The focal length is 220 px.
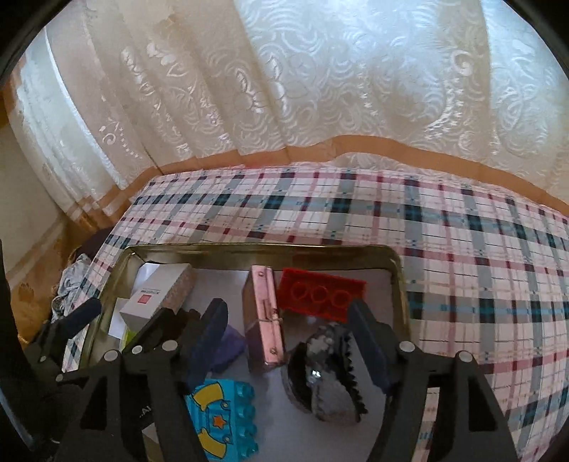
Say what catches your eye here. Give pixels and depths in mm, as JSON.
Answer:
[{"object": "blue brick", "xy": [222, 419], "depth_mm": 104}, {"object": "gold metal tin", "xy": [249, 249], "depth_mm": 178}, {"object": "pink metallic case", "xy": [265, 319], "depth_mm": 135}, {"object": "red square", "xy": [144, 299], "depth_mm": 154}, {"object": "red brick", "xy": [320, 295], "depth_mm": 153}, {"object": "dark sequin hair clip", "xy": [326, 373], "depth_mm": 114}]

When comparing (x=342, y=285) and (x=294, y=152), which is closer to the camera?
(x=342, y=285)

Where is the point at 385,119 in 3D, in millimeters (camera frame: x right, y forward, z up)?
(126, 226, 162)

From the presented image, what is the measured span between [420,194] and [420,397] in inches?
9.65

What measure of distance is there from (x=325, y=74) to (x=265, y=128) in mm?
113

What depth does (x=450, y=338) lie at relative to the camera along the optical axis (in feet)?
0.429

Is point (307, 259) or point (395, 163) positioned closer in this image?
point (307, 259)

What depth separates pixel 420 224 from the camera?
20.4 centimetres

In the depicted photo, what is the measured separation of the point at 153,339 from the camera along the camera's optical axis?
10.1 centimetres

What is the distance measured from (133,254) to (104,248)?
0.201 meters

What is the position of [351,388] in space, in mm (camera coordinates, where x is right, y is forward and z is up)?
(39, 108, -87)

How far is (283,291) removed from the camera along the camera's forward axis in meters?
0.161

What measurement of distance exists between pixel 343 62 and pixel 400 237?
0.214 metres

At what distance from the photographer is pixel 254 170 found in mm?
324

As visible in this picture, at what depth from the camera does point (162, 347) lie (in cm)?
6.9

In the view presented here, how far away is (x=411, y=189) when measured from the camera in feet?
0.773

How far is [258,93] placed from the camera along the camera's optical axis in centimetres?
22.5
